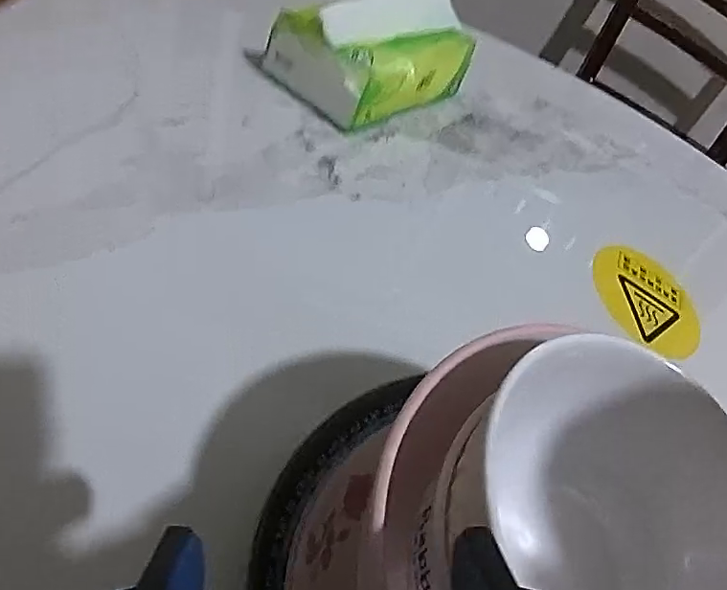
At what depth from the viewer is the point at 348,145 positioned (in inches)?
15.52

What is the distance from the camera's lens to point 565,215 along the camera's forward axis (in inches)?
16.44

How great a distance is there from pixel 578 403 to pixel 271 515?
11.0cm

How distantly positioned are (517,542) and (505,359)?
59 mm

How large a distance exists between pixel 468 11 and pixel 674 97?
46.6cm

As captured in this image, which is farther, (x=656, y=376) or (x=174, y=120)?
(x=174, y=120)

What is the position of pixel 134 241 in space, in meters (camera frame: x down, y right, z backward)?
(-0.031, -0.120, -0.295)

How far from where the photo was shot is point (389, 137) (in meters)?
0.41

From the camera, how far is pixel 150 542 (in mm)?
203

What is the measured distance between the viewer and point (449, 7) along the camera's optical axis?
42.5 cm

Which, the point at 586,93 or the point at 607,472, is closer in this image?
the point at 607,472

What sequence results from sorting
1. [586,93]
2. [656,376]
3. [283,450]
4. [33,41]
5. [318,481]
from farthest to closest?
[586,93], [33,41], [283,450], [318,481], [656,376]

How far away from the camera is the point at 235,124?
0.38 meters

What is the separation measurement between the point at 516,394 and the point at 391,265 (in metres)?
0.19

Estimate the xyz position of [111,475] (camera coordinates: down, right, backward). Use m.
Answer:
(0.071, -0.102, -0.215)

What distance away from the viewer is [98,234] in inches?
11.52

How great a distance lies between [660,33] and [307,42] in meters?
0.85

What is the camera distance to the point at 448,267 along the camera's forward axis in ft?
1.12

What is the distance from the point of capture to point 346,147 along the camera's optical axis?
39.2 cm

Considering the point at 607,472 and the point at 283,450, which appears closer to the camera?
the point at 607,472

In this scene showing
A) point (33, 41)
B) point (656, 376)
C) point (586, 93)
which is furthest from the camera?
point (586, 93)

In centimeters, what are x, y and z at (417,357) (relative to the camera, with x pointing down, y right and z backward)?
(3.1, 2.7, -29.5)
